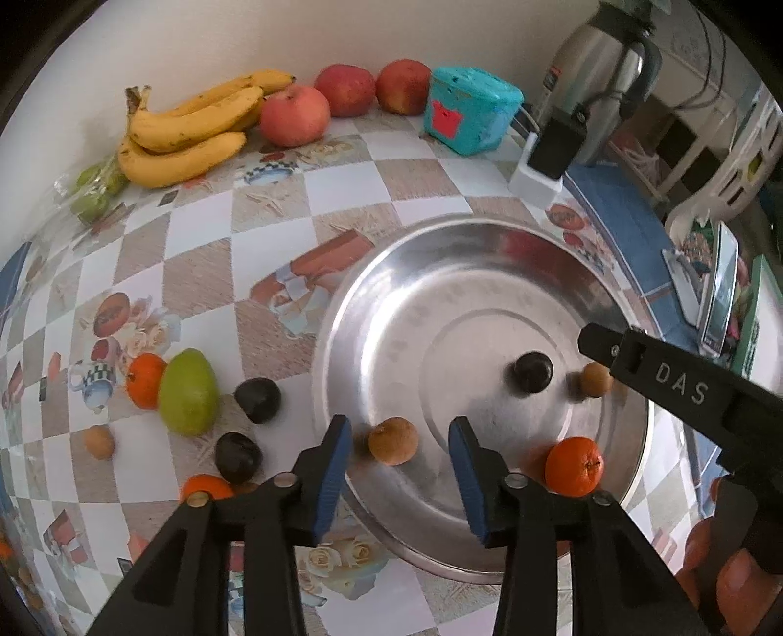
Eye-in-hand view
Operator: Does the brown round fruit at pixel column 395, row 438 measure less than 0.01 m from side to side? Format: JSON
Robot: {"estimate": false}
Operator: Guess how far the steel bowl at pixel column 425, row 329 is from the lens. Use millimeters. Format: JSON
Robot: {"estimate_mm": 194}
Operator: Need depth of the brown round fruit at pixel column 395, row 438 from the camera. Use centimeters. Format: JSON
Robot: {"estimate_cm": 14.8}
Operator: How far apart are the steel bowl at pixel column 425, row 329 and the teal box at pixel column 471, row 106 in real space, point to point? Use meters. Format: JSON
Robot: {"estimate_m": 0.220}
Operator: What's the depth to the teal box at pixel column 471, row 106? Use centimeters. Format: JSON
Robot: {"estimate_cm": 21.1}
